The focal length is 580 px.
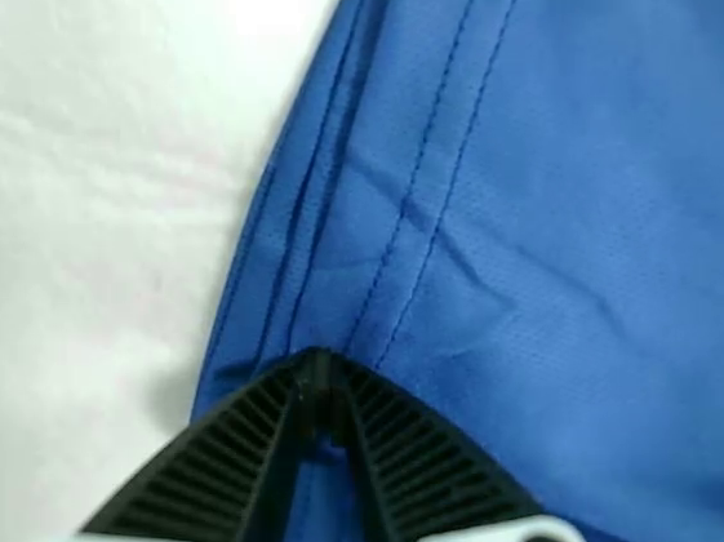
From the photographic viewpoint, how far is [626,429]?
0.418ft

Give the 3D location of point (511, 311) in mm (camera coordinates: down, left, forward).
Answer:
(8, -30, 117)

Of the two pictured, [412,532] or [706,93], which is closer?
[412,532]

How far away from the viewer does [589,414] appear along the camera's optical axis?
0.13 m

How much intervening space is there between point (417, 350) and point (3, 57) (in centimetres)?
9.4

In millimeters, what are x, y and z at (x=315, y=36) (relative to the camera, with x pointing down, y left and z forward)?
(-41, 8, 105)

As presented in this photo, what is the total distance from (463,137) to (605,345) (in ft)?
0.17

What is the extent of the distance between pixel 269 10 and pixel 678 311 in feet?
0.32

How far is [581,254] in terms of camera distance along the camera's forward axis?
0.12 meters

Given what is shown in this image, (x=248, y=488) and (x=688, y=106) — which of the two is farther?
(x=688, y=106)

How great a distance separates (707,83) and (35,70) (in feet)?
0.40

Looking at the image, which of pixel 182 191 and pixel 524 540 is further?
pixel 182 191

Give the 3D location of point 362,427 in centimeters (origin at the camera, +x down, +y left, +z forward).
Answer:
(2.7, 0.0, 9.9)

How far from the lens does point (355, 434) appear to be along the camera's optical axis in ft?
0.33

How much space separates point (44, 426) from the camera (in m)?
0.12

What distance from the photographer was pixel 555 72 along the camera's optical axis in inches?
4.19

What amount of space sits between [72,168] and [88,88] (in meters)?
0.01

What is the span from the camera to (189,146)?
108mm

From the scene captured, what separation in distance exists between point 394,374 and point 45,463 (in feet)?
0.25

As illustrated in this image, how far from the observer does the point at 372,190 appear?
10.9 centimetres

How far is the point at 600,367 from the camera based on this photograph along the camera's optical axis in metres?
0.12
